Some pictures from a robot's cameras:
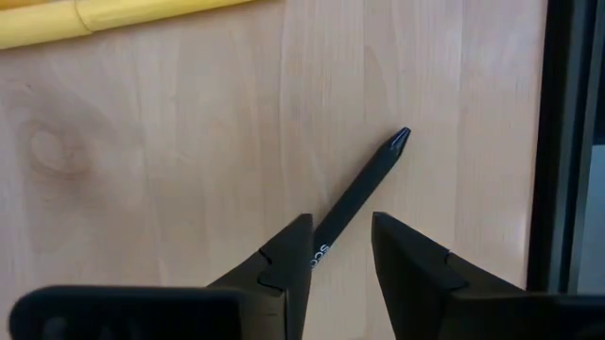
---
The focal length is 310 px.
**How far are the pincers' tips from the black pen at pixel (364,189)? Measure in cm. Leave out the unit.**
3.3

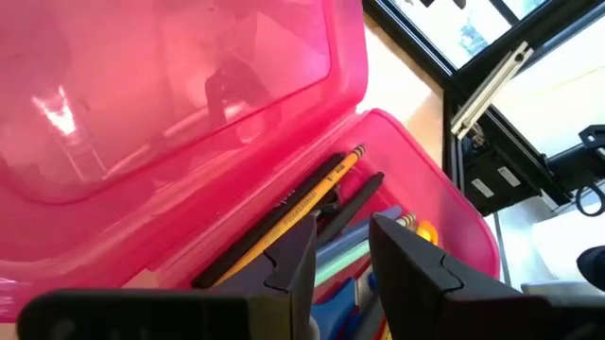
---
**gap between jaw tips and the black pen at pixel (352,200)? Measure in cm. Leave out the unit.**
10.5

